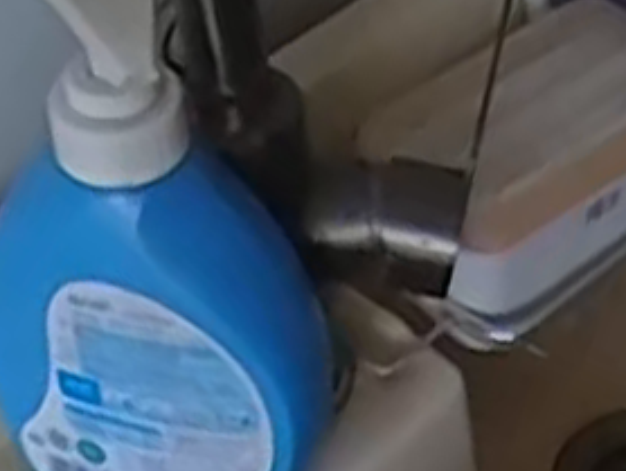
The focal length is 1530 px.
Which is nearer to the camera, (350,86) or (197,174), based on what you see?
(197,174)

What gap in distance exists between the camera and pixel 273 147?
0.454m

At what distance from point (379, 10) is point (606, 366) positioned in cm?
21.9

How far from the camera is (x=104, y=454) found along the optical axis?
0.470 metres

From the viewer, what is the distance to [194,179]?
0.409 meters

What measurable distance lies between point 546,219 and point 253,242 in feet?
0.534

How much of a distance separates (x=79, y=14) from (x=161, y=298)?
0.093 meters

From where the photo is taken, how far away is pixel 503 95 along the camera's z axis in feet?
1.840

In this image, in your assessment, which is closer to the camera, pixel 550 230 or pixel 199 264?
pixel 199 264

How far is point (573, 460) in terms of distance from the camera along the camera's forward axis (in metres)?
0.781

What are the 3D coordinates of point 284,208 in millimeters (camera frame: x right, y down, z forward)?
(-8, -8, 461)

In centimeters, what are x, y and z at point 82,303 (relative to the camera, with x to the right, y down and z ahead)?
(-6.3, 1.9, 42.4)

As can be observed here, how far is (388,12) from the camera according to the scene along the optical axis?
70.0 cm

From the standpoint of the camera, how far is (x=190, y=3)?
16.41 inches

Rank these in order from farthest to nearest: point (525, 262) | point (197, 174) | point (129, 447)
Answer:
point (525, 262) → point (129, 447) → point (197, 174)

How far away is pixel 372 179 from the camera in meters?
0.470

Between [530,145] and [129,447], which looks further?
[530,145]

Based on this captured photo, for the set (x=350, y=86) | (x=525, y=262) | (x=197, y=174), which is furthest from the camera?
(x=350, y=86)

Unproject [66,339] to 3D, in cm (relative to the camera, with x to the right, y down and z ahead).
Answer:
(-7.0, 2.9, 43.7)

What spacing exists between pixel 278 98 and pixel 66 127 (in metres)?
0.076

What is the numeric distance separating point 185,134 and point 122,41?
0.057 m

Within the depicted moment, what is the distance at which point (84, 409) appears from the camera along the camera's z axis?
45.8cm

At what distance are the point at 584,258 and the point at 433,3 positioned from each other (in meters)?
0.175
